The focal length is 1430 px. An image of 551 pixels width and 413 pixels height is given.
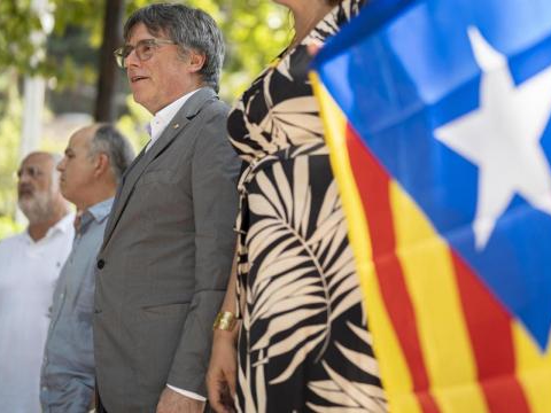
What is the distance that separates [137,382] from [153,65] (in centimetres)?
97

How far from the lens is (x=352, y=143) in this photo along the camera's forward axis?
3.00 meters

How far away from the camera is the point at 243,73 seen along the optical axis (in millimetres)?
20451

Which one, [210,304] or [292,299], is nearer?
[292,299]

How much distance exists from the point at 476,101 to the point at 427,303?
40 centimetres

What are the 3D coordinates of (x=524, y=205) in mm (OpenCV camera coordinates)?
(447, -1, 2584)

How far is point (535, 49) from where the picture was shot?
2.61 metres

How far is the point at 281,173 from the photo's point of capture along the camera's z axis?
130 inches

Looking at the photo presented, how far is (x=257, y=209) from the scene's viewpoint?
339 centimetres

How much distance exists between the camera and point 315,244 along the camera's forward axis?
10.6 ft

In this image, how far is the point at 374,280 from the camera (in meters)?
2.91

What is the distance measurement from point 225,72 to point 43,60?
5258mm

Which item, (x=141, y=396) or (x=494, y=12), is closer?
(x=494, y=12)

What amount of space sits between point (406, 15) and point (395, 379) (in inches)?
28.7

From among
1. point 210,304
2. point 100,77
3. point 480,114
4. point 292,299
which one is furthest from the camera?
point 100,77

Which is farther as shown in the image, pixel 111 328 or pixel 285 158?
pixel 111 328

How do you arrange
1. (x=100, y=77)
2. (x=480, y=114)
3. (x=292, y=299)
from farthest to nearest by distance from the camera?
1. (x=100, y=77)
2. (x=292, y=299)
3. (x=480, y=114)

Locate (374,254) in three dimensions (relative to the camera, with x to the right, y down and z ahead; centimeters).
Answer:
(20, 10, 292)

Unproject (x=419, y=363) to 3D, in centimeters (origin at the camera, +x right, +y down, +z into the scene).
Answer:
(28, 30, 279)

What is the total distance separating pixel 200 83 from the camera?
4487 millimetres

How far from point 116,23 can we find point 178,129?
21.5ft

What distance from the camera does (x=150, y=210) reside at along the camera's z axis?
4.19 meters

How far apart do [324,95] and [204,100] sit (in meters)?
1.29
